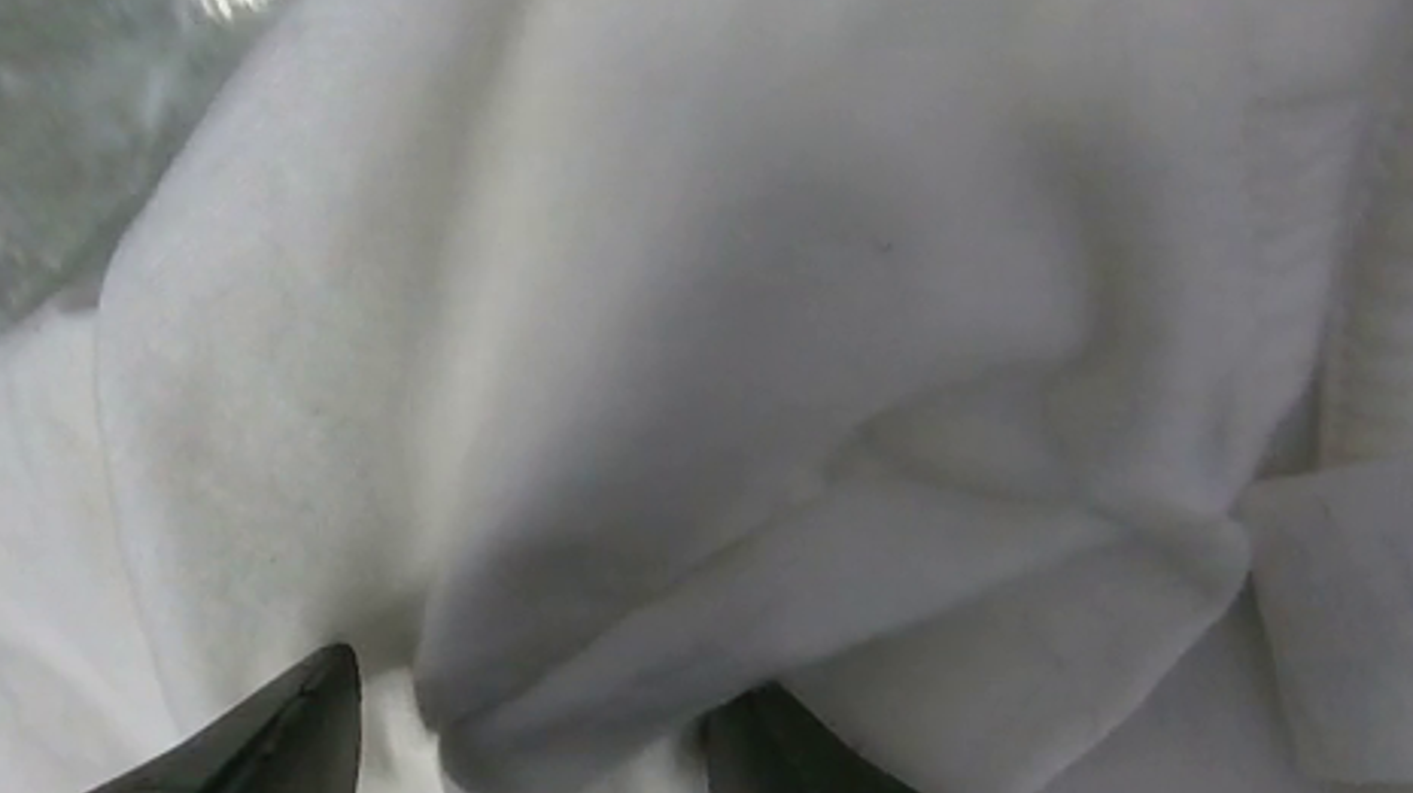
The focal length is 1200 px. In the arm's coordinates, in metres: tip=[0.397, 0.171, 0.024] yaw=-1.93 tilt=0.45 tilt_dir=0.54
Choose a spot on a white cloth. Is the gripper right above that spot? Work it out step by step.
White cloth: pixel (752, 244)
Going straight down, the gripper lands at: (548, 645)
Offset right in the image ≈ 0.022 m
Offset up in the image ≈ 0.055 m
Image right, in the arm's axes = (cos(yaw), sin(yaw)) = (cos(-1.93), sin(-1.93)) = (-0.352, -0.936)
Image up, in the arm's axes = (-sin(yaw), cos(yaw)) = (0.936, -0.352)
Move = offset right × image right + offset up × image up = 0.022 × (-0.352, -0.936) + 0.055 × (0.936, -0.352) = (0.044, -0.040) m
New position = tip + move = (0.397, 0.171) + (0.044, -0.040) = (0.441, 0.131) m
Distance to move = √(0.044² + (-0.040)²) = 0.059 m
Lined up (within 0.02 m)? 0.059 ≥ 0.02, so no
